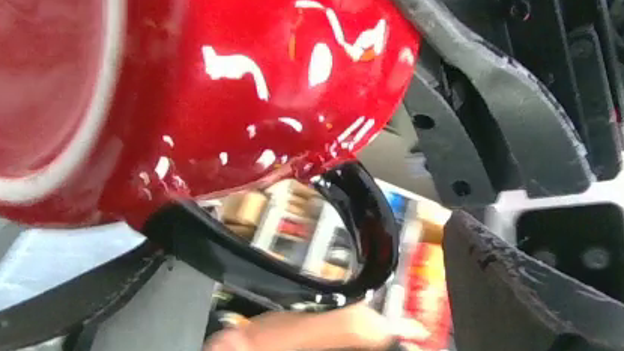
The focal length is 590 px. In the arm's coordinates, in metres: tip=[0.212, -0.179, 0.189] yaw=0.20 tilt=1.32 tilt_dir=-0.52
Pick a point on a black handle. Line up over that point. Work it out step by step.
Black handle: at (184, 229)
Going straight down, the gripper lands at: (326, 221)
Error right in the picture: about -0.006 m
Error up in the picture: about 0.043 m
Picture right, in the arm's axes = (cos(yaw), sin(yaw)) = (cos(0.20), sin(0.20)) = (0.980, 0.199)
Picture up, in the arm's axes = (-sin(yaw), cos(yaw)) = (-0.199, 0.980)
Move = error right * picture right + error up * picture up = -0.006 * (0.980, 0.199) + 0.043 * (-0.199, 0.980) = (-0.014, 0.041) m
New position = tip + move = (0.212, -0.179) + (-0.014, 0.041) = (0.198, -0.138) m
Distance to move = sqrt((-0.014)^2 + 0.041^2) = 0.043 m
Lined up before moving (within 0.02 m)? 0.043 >= 0.02, so no
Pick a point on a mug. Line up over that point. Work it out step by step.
Mug: at (143, 26)
Going straight down, the gripper lands at: (326, 221)
Error right in the picture: about 0.024 m, ignoring height (the point only appears left of the landing spot because of the viewpoint)
Error up in the picture: about 0.065 m
Picture right, in the arm's axes = (cos(yaw), sin(yaw)) = (cos(0.20), sin(0.20)) = (0.980, 0.199)
Picture up, in the arm's axes = (-sin(yaw), cos(yaw)) = (-0.199, 0.980)
Move = error right * picture right + error up * picture up = 0.024 * (0.980, 0.199) + 0.065 * (-0.199, 0.980) = (0.011, 0.068) m
New position = tip + move = (0.212, -0.179) + (0.011, 0.068) = (0.223, -0.111) m
Distance to move = sqrt(0.011^2 + 0.068^2) = 0.069 m
Lined up before moving (within 0.02 m)? 0.069 >= 0.02, so no
